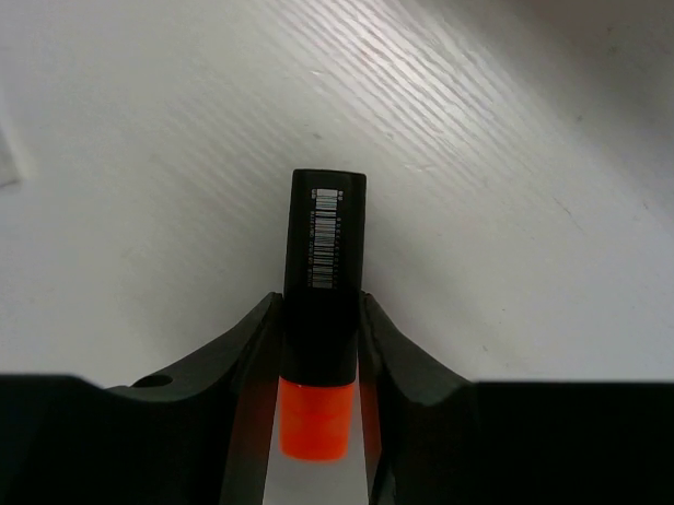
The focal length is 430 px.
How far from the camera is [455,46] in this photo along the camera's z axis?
142mm

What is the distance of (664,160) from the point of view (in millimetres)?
148

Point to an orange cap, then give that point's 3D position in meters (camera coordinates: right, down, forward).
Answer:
(315, 419), at (-0.007, 0.058, 0.149)

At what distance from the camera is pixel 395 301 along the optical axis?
6.41 inches

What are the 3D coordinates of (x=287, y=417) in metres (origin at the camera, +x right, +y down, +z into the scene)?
(-0.018, 0.059, 0.152)

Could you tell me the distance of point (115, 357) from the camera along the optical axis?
172mm

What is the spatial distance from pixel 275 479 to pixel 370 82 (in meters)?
0.17

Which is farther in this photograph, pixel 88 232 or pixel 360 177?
pixel 88 232

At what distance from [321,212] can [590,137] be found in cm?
9.8

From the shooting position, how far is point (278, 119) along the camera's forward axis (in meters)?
0.15

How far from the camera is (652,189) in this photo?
151 mm

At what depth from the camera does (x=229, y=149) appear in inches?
5.97

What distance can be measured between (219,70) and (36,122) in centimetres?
6.9

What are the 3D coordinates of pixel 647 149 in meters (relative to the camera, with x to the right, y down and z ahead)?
(0.108, -0.036, 0.147)

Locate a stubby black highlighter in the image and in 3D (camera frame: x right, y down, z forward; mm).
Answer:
(326, 260), at (-3, 3, 137)

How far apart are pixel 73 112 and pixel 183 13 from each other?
5.2cm

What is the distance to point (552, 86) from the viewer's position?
5.65 inches

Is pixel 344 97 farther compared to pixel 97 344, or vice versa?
pixel 97 344
